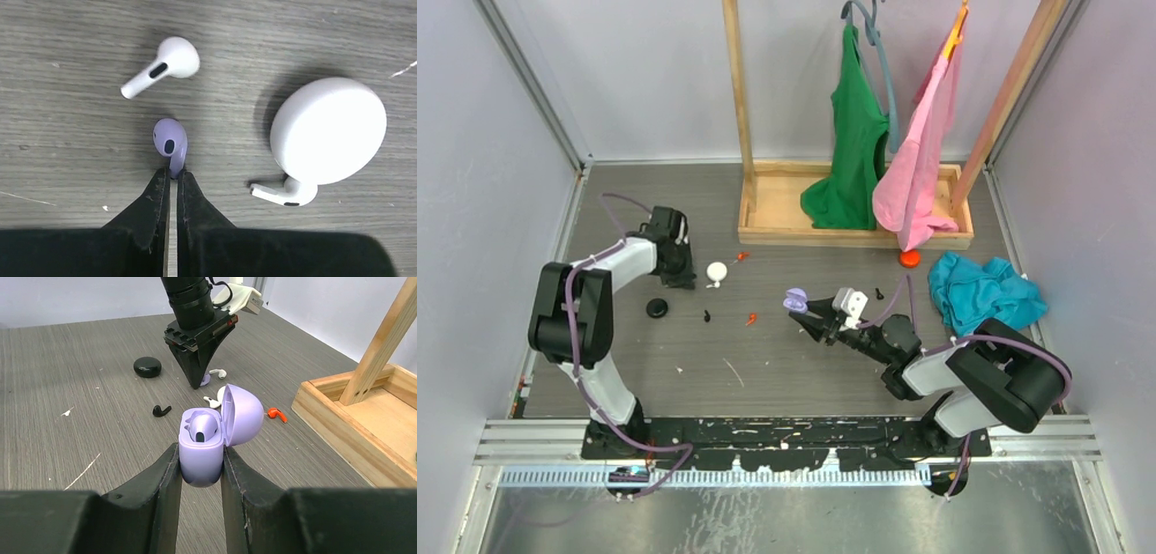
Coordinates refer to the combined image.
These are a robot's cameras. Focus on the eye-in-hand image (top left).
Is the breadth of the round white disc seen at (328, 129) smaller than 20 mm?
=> no
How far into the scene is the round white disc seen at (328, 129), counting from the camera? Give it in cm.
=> about 12.8 cm
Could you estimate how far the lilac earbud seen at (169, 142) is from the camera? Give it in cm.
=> about 13.5 cm
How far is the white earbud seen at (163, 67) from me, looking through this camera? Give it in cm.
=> about 11.3 cm
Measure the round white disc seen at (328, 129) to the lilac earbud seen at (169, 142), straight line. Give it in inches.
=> about 2.6 in
